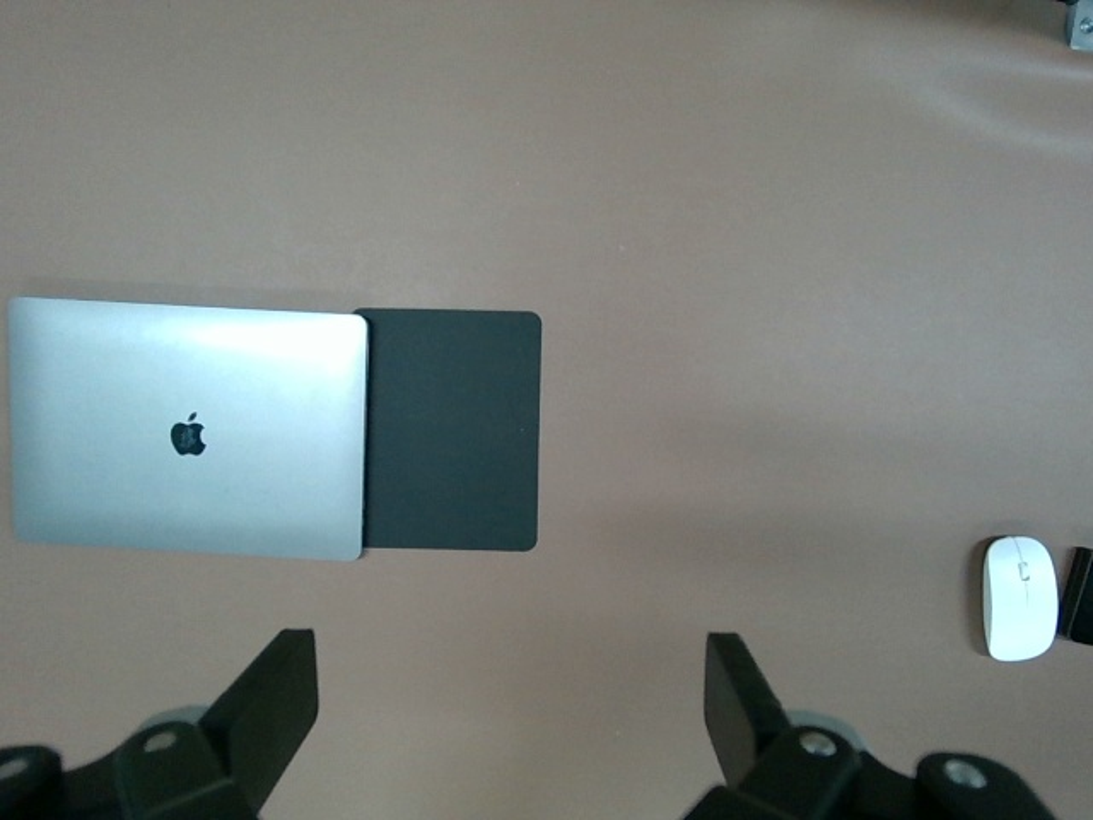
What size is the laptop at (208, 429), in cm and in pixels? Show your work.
Real span ≈ 30.3 cm
Edges: (11, 419), (364, 438)
Span in the image = √((364 − 11)² + (438 − 419)²) = 354 px
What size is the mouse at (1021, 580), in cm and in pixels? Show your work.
Real span ≈ 10.8 cm
Edges: (1021, 537), (1021, 660)
Span in the image = 660 − 537 = 123 px
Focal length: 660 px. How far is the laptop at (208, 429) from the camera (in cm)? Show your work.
Distance = focal length × real span ÷ span in the image = 660 × 30.3 ÷ 354 = 56.5 cm
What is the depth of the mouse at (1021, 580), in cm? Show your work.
Distance = focal length × real span ÷ span in the image = 660 × 10.8 ÷ 123 = 58.0 cm
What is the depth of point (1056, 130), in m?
0.556
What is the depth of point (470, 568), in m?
0.582
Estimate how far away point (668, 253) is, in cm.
56.1
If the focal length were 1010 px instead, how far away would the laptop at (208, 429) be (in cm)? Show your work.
Distance = focal length × real span ÷ span in the image = 1010 × 30.3 ÷ 354 = 86.4 cm
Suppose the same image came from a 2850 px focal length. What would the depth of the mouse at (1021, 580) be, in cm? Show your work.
Distance = focal length × real span ÷ span in the image = 2850 × 10.8 ÷ 123 = 250.2 cm
